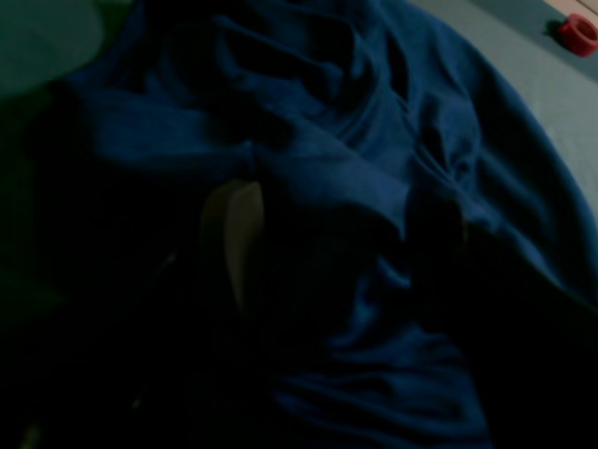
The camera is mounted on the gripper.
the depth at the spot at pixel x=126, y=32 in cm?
about 17.9 cm
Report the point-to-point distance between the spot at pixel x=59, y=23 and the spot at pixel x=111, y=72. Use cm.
about 4.1 cm
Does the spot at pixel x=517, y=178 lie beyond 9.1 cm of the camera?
yep
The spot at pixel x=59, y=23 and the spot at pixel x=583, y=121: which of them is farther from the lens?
the spot at pixel x=583, y=121
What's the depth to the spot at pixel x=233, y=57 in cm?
about 15.6 cm
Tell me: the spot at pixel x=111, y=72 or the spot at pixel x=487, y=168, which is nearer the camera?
the spot at pixel x=111, y=72
